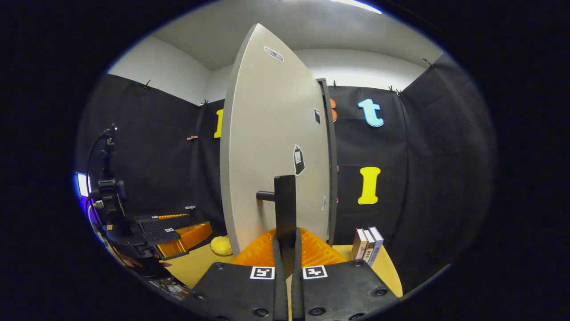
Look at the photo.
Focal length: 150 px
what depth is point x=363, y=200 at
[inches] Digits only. 34.8
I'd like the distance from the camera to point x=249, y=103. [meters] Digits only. 0.137
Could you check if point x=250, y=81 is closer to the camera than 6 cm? no
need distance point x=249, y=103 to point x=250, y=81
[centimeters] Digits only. 3.7
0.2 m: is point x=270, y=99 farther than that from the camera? no
